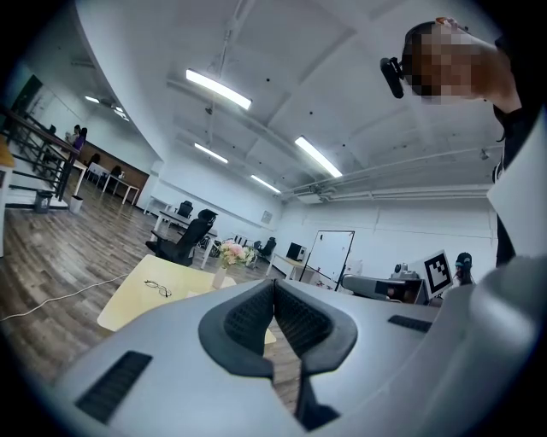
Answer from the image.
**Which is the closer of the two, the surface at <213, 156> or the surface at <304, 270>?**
the surface at <304, 270>

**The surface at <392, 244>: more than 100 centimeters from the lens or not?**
yes

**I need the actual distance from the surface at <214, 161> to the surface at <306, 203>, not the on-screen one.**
450 centimeters

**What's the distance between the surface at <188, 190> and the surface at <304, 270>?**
532 centimeters

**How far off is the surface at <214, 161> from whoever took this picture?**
522 centimeters

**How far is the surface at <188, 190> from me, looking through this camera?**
485 centimeters

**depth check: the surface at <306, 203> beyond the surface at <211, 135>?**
yes

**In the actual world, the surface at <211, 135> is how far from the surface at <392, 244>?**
593 centimeters

